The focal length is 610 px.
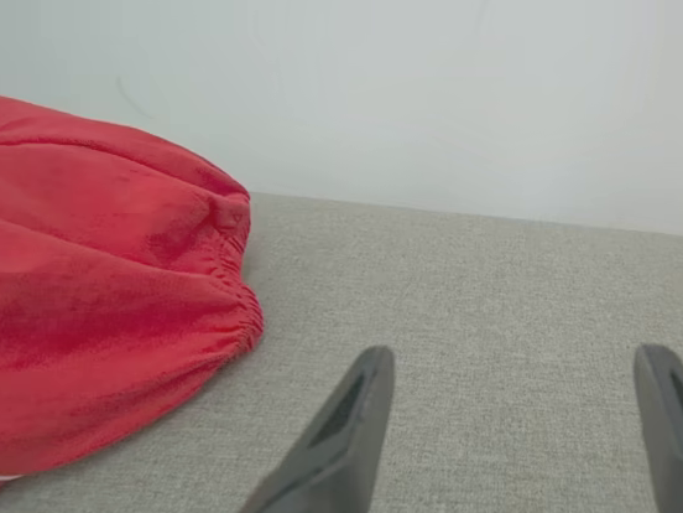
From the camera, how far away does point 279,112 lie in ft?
2.025

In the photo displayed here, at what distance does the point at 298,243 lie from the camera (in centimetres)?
39.1

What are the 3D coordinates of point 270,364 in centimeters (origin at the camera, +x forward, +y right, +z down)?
(28.2, -3.1, 4.9)

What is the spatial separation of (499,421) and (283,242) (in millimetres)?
201

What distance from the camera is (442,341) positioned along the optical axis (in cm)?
28.7

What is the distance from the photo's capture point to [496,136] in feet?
1.887

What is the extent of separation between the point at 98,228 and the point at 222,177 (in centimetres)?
8.4

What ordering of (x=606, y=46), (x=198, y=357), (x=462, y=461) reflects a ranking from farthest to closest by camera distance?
1. (x=606, y=46)
2. (x=198, y=357)
3. (x=462, y=461)

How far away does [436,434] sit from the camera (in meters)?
0.235

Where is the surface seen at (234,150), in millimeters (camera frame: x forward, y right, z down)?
(644, -96, -99)

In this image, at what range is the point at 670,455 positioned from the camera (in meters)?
0.075

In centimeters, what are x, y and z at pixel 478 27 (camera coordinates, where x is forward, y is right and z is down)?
(54.2, 12.0, -19.9)

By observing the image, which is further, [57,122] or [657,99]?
[657,99]

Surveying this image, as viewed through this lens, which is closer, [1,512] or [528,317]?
[1,512]

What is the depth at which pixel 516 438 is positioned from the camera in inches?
8.95

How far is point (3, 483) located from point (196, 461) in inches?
2.55

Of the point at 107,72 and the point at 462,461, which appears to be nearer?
the point at 462,461

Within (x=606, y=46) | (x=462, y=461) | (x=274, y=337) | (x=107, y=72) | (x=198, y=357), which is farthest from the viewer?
(x=107, y=72)

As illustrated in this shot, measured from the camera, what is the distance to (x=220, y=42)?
1.985 ft

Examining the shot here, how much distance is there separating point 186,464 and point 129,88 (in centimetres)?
48.3

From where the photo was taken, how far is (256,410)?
25.7 cm

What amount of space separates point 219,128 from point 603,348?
1.518 feet

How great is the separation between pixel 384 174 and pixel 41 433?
44.1 centimetres
